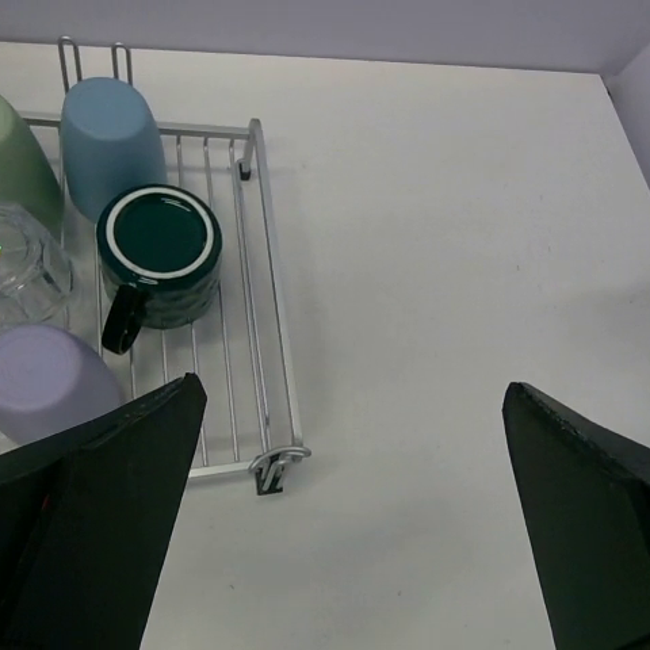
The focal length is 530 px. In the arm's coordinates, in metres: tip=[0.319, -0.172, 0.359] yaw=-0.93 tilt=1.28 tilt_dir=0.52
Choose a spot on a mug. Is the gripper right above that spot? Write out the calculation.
Mug: at (156, 233)
Going straight down, the gripper lands at: (215, 484)
Error right in the image ≈ -0.072 m
Error up in the image ≈ 0.153 m
Image right, in the arm's axes = (cos(yaw), sin(yaw)) = (cos(-0.93), sin(-0.93)) = (0.598, -0.802)
Image up, in the arm's axes = (-sin(yaw), cos(yaw)) = (0.802, 0.598)
Move = error right · image right + error up · image up = -0.072 · (0.598, -0.802) + 0.153 · (0.802, 0.598) = (0.080, 0.149) m
Goal = tip + move = (0.319, -0.172) + (0.080, 0.149) = (0.399, -0.023) m
Distance to move = √(0.080² + 0.149²) = 0.169 m
Lined up (within 0.02 m)? 0.169 ≥ 0.02, so no
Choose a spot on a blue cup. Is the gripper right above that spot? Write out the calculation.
Blue cup: at (111, 138)
Going straight down, the gripper lands at: (215, 484)
Error right in the image ≈ -0.109 m
Error up in the image ≈ 0.206 m
Image right, in the arm's axes = (cos(yaw), sin(yaw)) = (cos(-0.93), sin(-0.93)) = (0.598, -0.802)
Image up, in the arm's axes = (-sin(yaw), cos(yaw)) = (0.802, 0.598)
Move = error right · image right + error up · image up = -0.109 · (0.598, -0.802) + 0.206 · (0.802, 0.598) = (0.100, 0.211) m
Goal = tip + move = (0.319, -0.172) + (0.100, 0.211) = (0.419, 0.039) m
Distance to move = √(0.100² + 0.211²) = 0.233 m
Lined up (within 0.02 m)? 0.233 ≥ 0.02, so no
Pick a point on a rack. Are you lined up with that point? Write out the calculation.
Rack: at (237, 351)
Going straight down, the gripper lands at: (215, 484)
Error right in the image ≈ 0.006 m
Error up in the image ≈ 0.119 m
Image right, in the arm's axes = (cos(yaw), sin(yaw)) = (cos(-0.93), sin(-0.93)) = (0.598, -0.802)
Image up, in the arm's axes = (-sin(yaw), cos(yaw)) = (0.802, 0.598)
Move = error right · image right + error up · image up = 0.006 · (0.598, -0.802) + 0.119 · (0.802, 0.598) = (0.099, 0.066) m
Goal = tip + move = (0.319, -0.172) + (0.099, 0.066) = (0.418, -0.106) m
Distance to move = √(0.099² + 0.066²) = 0.119 m
Lined up (within 0.02 m)? 0.119 ≥ 0.02, so no
